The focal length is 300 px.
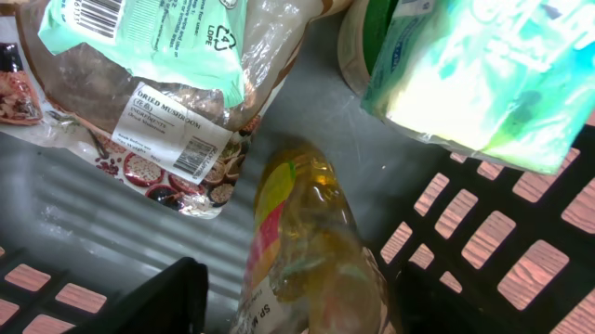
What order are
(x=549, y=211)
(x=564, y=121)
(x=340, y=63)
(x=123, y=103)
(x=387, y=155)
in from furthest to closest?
1. (x=387, y=155)
2. (x=340, y=63)
3. (x=123, y=103)
4. (x=549, y=211)
5. (x=564, y=121)

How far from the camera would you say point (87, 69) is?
0.432ft

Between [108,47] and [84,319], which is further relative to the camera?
[84,319]

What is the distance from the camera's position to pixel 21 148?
17.6 centimetres

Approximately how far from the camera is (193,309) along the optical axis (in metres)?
0.092

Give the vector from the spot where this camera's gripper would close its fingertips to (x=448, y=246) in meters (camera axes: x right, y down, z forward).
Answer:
(0.075, 0.005, 0.053)

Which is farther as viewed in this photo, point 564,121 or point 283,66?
point 283,66

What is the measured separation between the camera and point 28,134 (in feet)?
0.487

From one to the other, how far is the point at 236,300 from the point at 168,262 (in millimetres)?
57

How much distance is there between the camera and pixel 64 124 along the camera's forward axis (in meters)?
0.146

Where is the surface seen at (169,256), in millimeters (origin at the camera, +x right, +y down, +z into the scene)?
(-89, 62, 208)

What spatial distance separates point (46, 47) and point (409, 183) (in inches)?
7.61

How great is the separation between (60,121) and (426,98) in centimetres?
16.3

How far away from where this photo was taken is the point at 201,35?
114 mm

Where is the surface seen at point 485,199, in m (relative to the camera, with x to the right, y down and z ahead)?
(0.088, 0.015, 0.141)

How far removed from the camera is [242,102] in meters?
0.144

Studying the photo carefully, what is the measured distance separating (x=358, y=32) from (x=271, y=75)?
48mm

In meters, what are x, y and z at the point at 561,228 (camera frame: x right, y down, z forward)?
(0.096, 0.022, 0.108)

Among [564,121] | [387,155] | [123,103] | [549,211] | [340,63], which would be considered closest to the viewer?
[564,121]

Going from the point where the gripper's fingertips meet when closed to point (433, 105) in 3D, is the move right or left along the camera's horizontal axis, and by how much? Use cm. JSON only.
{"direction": "right", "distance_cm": 3.3}

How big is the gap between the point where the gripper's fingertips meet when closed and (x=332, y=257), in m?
0.021

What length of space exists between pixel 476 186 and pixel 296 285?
0.118 meters

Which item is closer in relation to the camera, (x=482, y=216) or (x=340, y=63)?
(x=482, y=216)

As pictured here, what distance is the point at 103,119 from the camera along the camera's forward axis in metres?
0.142

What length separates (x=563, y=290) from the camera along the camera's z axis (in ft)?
0.329

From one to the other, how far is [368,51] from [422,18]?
1.57 inches

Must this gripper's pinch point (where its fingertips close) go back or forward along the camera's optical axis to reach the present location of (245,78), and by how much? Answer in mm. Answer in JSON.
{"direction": "forward", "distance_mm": 46}
